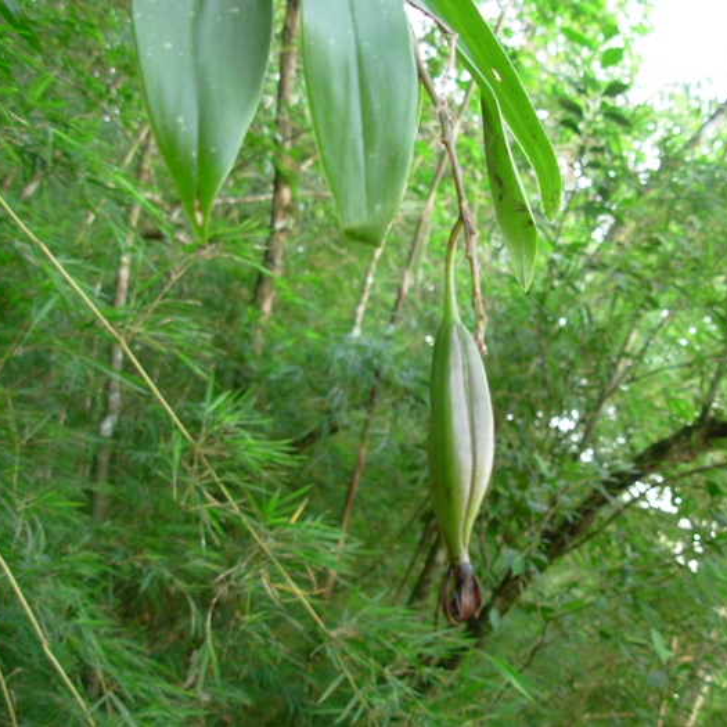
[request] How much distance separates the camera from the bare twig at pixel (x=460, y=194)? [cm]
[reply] That's 24.3 cm.
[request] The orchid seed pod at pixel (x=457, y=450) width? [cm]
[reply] It's about 1.4 cm across.
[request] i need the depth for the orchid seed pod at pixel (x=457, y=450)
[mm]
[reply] About 248 mm from the camera.
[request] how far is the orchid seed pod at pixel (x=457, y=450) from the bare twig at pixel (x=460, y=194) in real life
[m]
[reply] ~0.056 m
